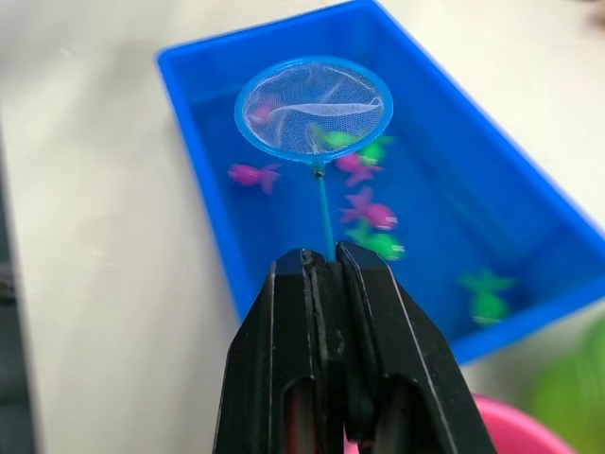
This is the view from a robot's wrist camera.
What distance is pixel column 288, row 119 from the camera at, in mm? 180 millimetres
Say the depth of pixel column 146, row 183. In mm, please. 296 millimetres
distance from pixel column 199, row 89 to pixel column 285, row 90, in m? 0.135 metres
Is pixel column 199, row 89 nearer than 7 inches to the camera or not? nope
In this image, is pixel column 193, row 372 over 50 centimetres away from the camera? nope
